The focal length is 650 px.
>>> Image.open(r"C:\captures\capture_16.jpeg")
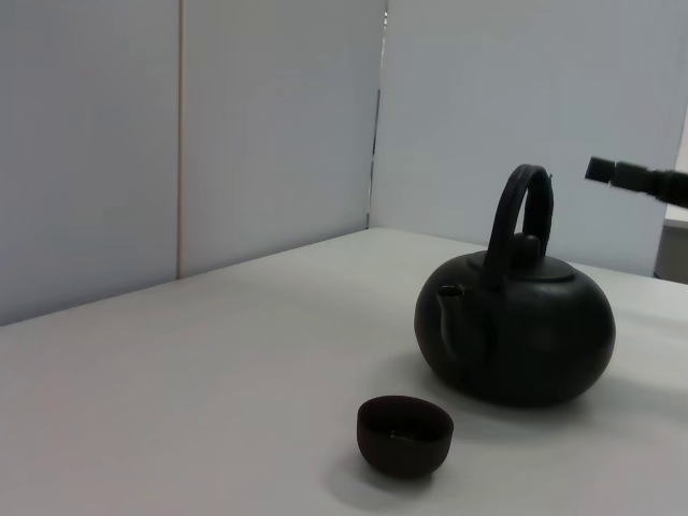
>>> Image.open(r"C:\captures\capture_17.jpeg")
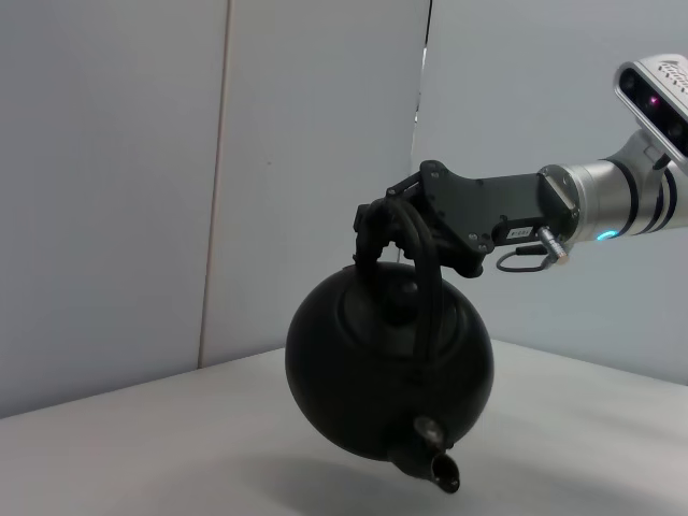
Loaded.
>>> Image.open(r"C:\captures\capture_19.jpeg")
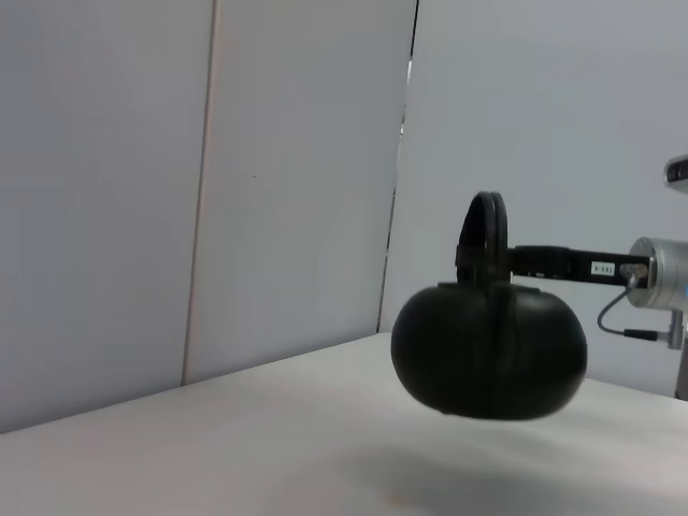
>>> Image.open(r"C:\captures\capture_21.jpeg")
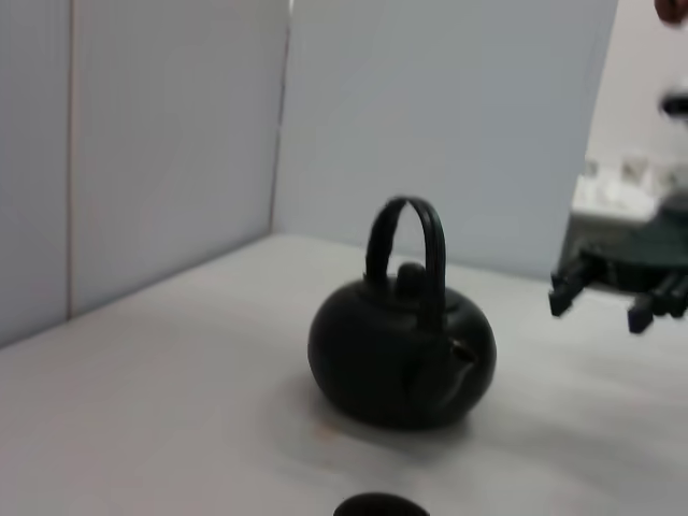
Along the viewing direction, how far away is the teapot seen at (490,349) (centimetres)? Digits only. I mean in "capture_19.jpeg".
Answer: 39.2
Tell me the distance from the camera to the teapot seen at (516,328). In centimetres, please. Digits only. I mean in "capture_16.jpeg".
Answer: 40.6
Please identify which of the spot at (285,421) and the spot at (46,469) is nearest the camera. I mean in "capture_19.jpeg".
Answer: spot at (46,469)
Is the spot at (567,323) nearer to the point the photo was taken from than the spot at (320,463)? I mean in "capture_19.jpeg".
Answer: Yes
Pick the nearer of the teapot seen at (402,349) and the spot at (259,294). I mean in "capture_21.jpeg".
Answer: teapot seen at (402,349)
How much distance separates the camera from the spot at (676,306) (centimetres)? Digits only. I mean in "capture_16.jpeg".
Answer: 69.9
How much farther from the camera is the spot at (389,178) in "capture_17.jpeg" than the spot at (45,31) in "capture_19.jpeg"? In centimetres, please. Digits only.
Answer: 45.1
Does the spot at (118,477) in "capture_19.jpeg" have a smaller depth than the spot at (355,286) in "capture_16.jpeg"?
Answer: Yes
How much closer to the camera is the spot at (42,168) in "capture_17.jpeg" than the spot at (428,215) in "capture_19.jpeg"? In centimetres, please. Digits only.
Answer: 46.9
